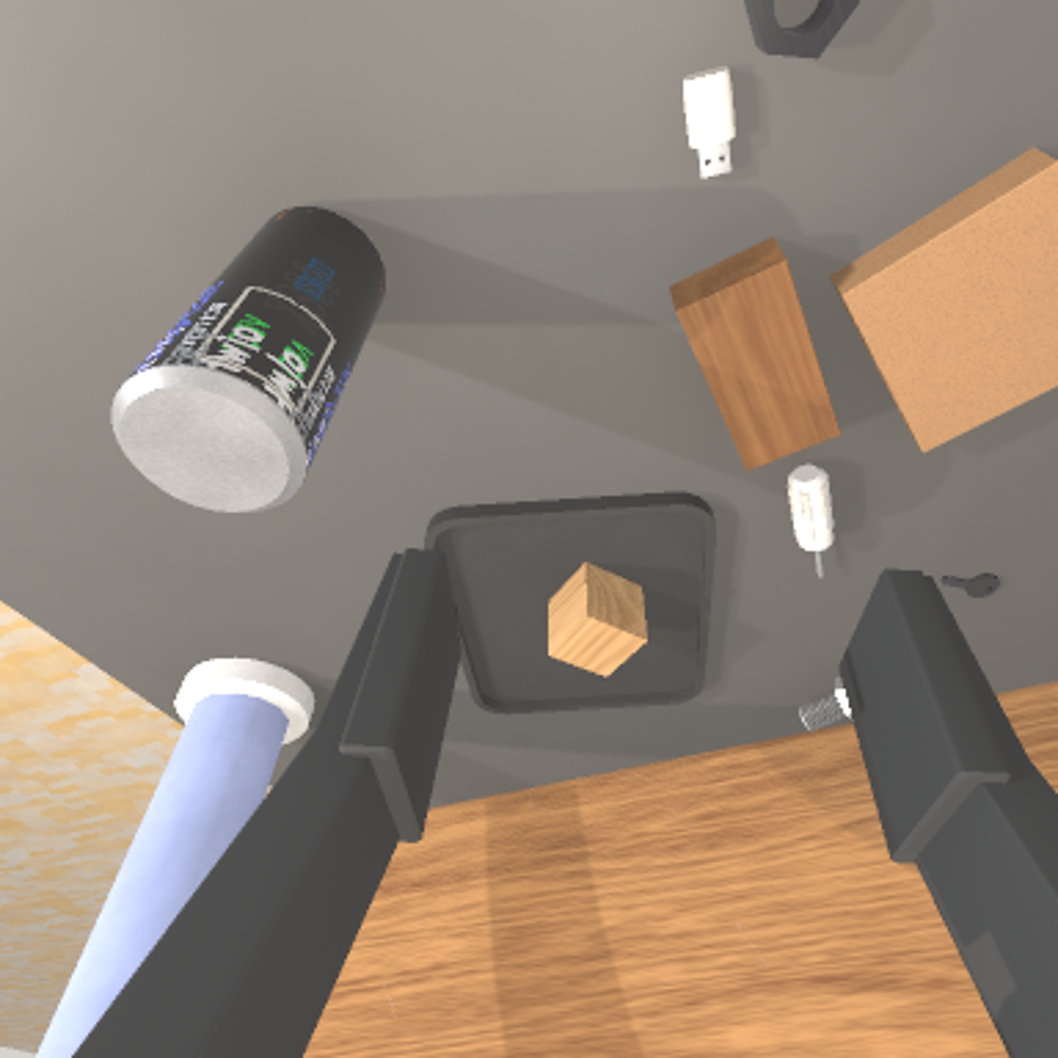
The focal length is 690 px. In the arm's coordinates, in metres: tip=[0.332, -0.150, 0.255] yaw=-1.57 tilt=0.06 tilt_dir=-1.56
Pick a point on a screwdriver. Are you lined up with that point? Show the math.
Screwdriver: at (811, 511)
Going straight down, the gripper lands at: (602, 173)
Error right in the image ≈ 0.120 m
Error up in the image ≈ -0.162 m
Image right, in the arm's axes = (cos(yaw), sin(yaw)) = (cos(-1.57), sin(-1.57)) = (0.001, -1.000)
Image up, in the arm's axes = (-sin(yaw), cos(yaw)) = (1.000, 0.001)
Move = error right · image right + error up · image up = 0.120 · (0.001, -1.000) + (-0.162) · (1.000, 0.001) = (-0.162, -0.120) m
New position = tip + move = (0.332, -0.150) + (-0.162, -0.120) = (0.170, -0.270) m
Length of the move = √((-0.162)² + (-0.120)²) = 0.202 m
Lined up (within 0.02 m)? 0.202 ≥ 0.02, so no
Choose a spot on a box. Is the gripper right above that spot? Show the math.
Box: at (976, 301)
Going straight down, the gripper lands at: (602, 173)
Error right in the image ≈ 0.162 m
Error up in the image ≈ -0.041 m
Image right, in the arm's axes = (cos(yaw), sin(yaw)) = (cos(-1.57), sin(-1.57)) = (0.001, -1.000)
Image up, in the arm's axes = (-sin(yaw), cos(yaw)) = (1.000, 0.001)
Move = error right · image right + error up · image up = 0.162 · (0.001, -1.000) + (-0.041) · (1.000, 0.001) = (-0.041, -0.162) m
New position = tip + move = (0.332, -0.150) + (-0.041, -0.162) = (0.291, -0.312) m
Length of the move = √((-0.041)² + (-0.162)²) = 0.167 m
Lined up (within 0.02 m)? 0.167 ≥ 0.02, so no
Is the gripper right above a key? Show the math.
Key: at (973, 585)
Going straight down, the gripper lands at: (602, 173)
Error right in the image ≈ 0.253 m
Error up in the image ≈ -0.241 m
Image right, in the arm's axes = (cos(yaw), sin(yaw)) = (cos(-1.57), sin(-1.57)) = (0.001, -1.000)
Image up, in the arm's axes = (-sin(yaw), cos(yaw)) = (1.000, 0.001)
Move = error right · image right + error up · image up = 0.253 · (0.001, -1.000) + (-0.241) · (1.000, 0.001) = (-0.241, -0.253) m
New position = tip + move = (0.332, -0.150) + (-0.241, -0.253) = (0.091, -0.403) m
Length of the move = √((-0.241)² + (-0.253)²) = 0.349 m
Lined up (within 0.02 m)? 0.349 ≥ 0.02, so no
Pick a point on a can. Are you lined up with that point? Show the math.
Can: at (254, 367)
Going straight down, the gripper lands at: (602, 173)
Error right in the image ≈ -0.102 m
Error up in the image ≈ -0.020 m
Image right, in the arm's axes = (cos(yaw), sin(yaw)) = (cos(-1.57), sin(-1.57)) = (0.001, -1.000)
Image up, in the arm's axes = (-sin(yaw), cos(yaw)) = (1.000, 0.001)
Move = error right · image right + error up · image up = -0.102 · (0.001, -1.000) + (-0.020) · (1.000, 0.001) = (-0.020, 0.102) m
New position = tip + move = (0.332, -0.150) + (-0.020, 0.102) = (0.312, -0.048) m
Length of the move = √((-0.020)² + 0.102²) = 0.104 m
Lined up (within 0.02 m)? 0.104 ≥ 0.02, so no
